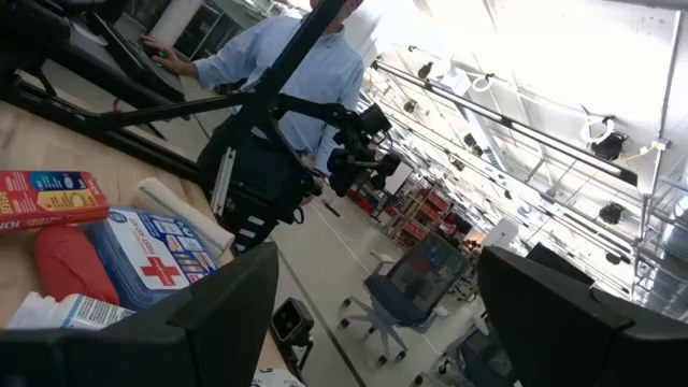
* **jaw alignment to the small white bottle seen at x=82, y=312:** Left 21.4 centimeters, down 11.7 centimeters
* **the small white bottle seen at x=82, y=312 forward offset from the gripper tips along the gripper's axis:** 12.2 centimeters
